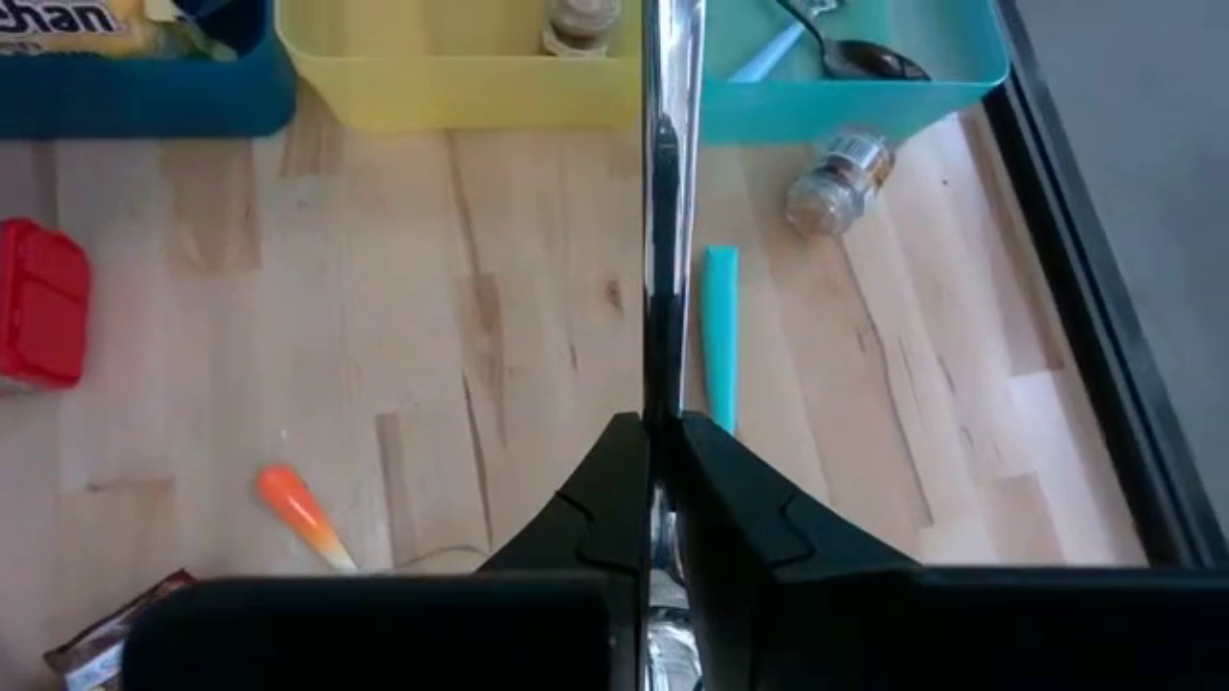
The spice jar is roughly 4 cm across.
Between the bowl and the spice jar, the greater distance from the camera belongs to the spice jar.
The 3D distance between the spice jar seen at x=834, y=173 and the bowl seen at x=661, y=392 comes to 28 cm.
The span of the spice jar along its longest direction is 7 cm.
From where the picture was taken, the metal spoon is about 9 cm away.
